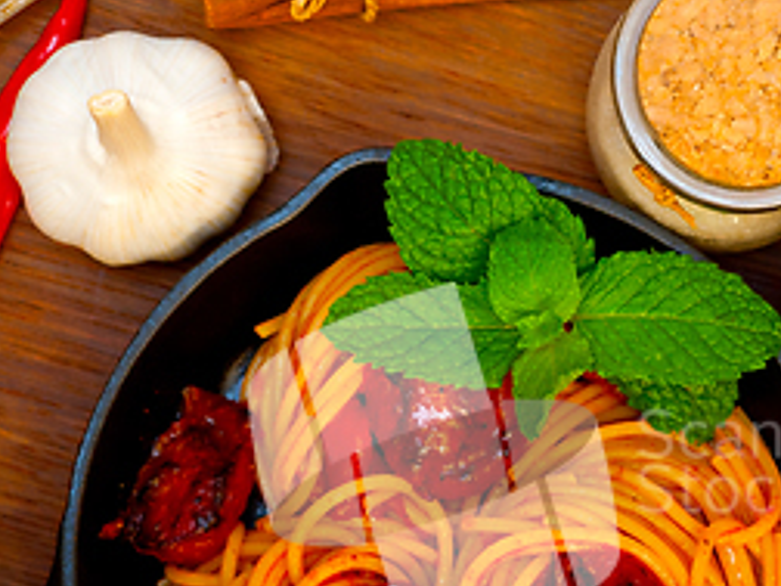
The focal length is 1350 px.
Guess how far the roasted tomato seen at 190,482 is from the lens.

0.260 metres

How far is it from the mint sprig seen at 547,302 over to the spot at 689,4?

0.066 metres

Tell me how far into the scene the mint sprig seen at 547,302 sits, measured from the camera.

0.246 metres

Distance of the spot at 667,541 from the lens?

0.268 metres

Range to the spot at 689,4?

0.259 metres

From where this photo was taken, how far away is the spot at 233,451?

0.267 metres

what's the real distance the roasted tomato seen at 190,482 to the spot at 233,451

0.011 metres

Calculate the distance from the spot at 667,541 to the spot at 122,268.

0.132 metres

